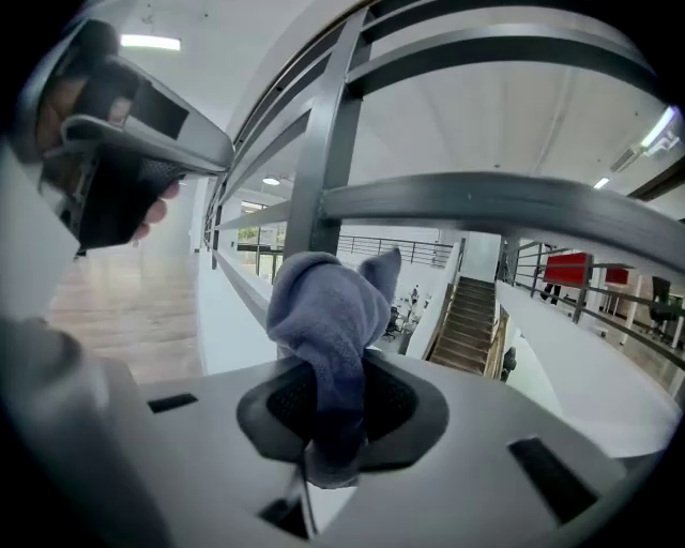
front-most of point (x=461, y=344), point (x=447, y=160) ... point (x=461, y=344)
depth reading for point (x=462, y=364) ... 2.79 meters
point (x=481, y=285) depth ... 4.23 meters
